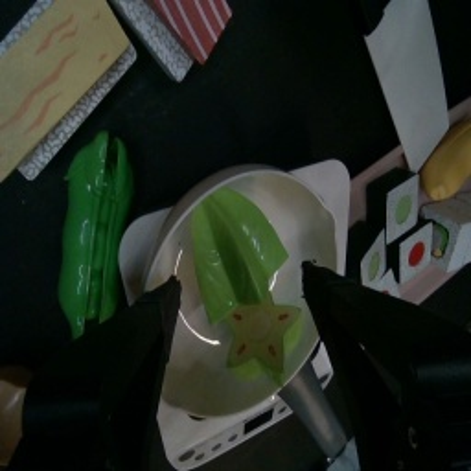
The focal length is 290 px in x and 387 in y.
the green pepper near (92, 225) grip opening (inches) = 1
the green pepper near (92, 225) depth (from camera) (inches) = 6
